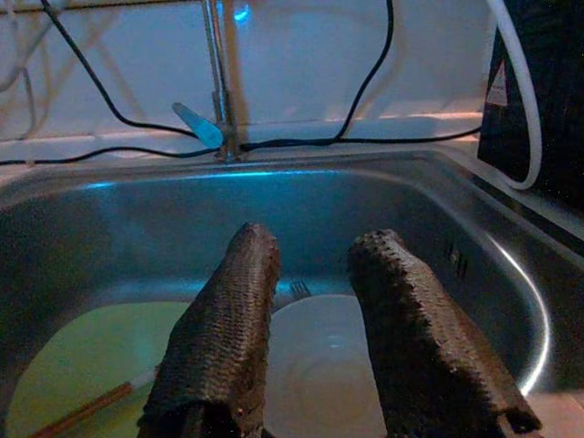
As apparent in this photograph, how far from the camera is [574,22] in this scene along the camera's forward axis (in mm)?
257

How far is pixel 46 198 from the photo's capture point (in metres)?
0.431

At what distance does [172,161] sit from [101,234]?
0.431ft

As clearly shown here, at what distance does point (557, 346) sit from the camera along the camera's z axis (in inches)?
6.34

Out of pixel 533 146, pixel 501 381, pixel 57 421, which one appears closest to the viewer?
pixel 501 381

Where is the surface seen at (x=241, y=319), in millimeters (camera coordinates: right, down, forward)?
(-9, 19, 65)

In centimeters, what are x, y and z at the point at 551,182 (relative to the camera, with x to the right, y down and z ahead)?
(20.8, -2.5, 28.9)

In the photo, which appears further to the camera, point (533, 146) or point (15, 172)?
point (15, 172)

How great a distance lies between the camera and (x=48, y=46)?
0.474 metres

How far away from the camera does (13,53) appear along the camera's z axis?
47.7 centimetres

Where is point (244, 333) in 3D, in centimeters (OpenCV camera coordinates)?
(-0.8, 2.1, 6.3)

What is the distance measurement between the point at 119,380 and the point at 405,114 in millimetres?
476

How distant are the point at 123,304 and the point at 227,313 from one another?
0.472 meters

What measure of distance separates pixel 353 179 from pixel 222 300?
1.200 ft

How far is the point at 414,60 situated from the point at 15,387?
590 mm

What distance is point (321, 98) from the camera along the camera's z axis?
1.662 ft

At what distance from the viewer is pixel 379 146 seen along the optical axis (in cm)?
49.4

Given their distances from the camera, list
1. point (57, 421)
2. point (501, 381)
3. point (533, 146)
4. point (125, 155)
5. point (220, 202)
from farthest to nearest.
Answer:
point (125, 155), point (220, 202), point (57, 421), point (533, 146), point (501, 381)

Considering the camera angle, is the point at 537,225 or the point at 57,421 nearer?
the point at 537,225

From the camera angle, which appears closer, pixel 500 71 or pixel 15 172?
pixel 500 71

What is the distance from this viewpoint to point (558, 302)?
0.186 m

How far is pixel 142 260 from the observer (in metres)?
0.483
